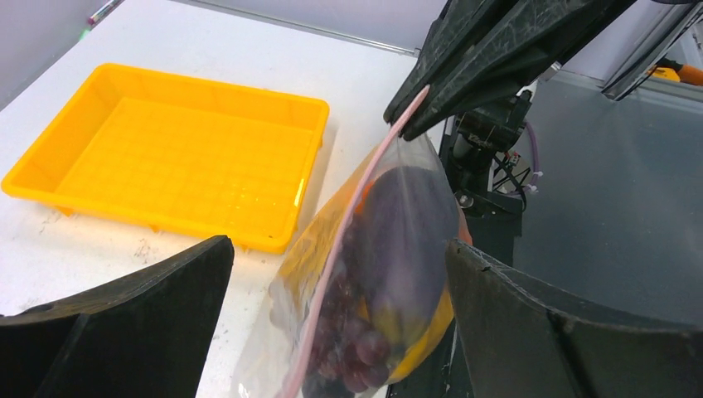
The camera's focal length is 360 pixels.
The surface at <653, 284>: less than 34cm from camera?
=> no
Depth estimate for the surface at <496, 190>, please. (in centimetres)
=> about 54.9cm
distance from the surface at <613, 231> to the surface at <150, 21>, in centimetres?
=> about 91.1cm
